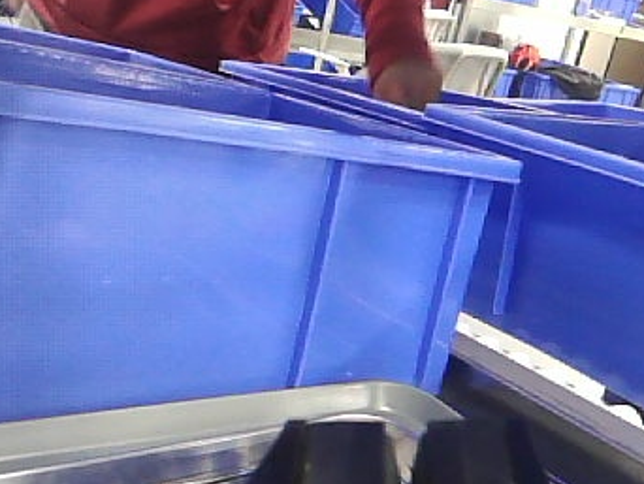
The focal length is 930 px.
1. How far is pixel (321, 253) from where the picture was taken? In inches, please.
Around 22.4 inches
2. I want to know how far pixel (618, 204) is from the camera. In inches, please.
Around 26.3 inches
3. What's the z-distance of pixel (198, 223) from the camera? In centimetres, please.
Around 51.3 centimetres
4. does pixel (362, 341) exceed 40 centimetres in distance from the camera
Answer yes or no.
Yes
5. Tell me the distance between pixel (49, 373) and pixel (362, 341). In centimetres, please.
Around 20.5 centimetres
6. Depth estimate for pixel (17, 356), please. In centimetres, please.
Around 48.0 centimetres
